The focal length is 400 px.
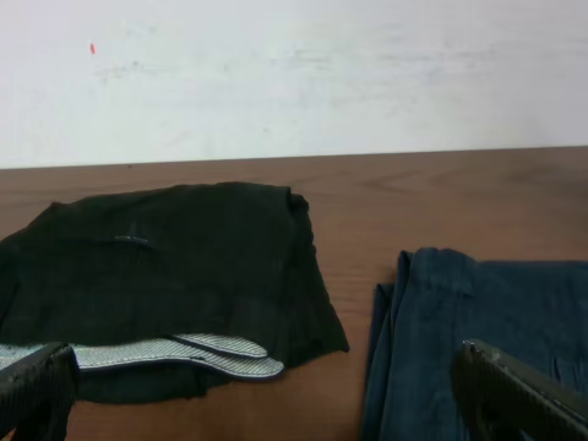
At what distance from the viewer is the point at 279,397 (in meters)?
0.267

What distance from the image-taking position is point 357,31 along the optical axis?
531 mm

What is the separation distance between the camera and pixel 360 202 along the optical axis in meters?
0.497

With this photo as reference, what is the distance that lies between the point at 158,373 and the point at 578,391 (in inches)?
10.13

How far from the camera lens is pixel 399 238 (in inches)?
17.05

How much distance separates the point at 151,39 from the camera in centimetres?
50.9

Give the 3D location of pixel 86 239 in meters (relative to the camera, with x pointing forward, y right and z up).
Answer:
(0.308, -0.167, -0.015)

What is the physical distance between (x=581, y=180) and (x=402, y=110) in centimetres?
25.4

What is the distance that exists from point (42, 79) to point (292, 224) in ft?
1.390

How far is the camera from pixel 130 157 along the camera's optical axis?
1.929ft

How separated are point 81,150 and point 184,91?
0.604 feet

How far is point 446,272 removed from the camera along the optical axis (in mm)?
299

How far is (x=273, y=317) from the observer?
0.877 ft

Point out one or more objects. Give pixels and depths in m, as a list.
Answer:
- white wall [363,74]: 0.559 m

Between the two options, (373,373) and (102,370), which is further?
(373,373)

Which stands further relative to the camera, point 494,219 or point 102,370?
point 494,219

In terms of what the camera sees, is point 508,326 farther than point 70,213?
No

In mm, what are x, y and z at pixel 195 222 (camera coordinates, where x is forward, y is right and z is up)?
(359, -91, -2)
